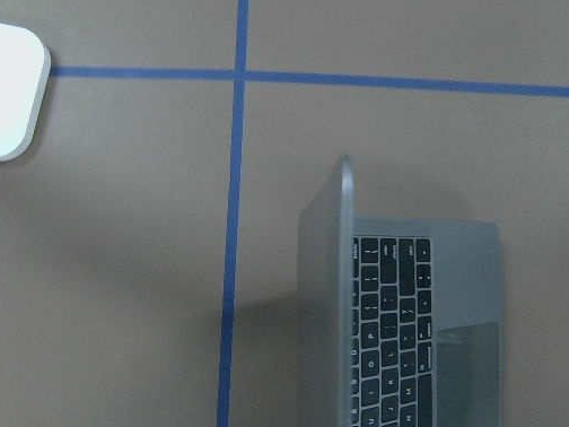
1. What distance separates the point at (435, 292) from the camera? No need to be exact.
around 43 centimeters
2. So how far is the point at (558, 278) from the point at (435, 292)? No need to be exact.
around 13 centimeters
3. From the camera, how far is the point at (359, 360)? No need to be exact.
around 39 centimeters
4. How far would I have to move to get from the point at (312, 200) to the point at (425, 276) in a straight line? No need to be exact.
around 12 centimeters
